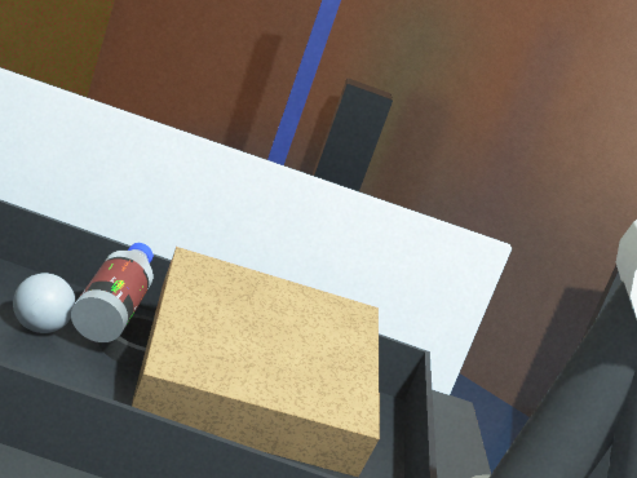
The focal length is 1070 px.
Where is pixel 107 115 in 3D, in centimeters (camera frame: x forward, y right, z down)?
(151.6, -29.5, -17.3)

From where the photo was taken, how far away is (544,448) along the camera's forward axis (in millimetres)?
779

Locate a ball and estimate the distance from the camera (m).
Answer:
[43, 302], 1.174 m

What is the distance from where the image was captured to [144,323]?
1.28m

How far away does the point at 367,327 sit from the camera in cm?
125.1

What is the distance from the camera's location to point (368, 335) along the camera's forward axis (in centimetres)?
124.0

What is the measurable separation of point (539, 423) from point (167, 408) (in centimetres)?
44.5

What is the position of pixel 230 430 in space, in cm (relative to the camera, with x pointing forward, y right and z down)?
(111.1, -9.1, 19.9)

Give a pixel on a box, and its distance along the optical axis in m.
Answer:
(264, 363), 1.141 m

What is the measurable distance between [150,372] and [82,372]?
0.12m

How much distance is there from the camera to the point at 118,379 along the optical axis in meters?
1.17

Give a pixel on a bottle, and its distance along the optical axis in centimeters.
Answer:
[114,293], 118.2 centimeters

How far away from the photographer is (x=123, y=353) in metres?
1.20

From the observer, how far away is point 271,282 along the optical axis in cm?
125.7

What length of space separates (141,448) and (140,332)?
0.32 meters

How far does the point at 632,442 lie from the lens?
751mm
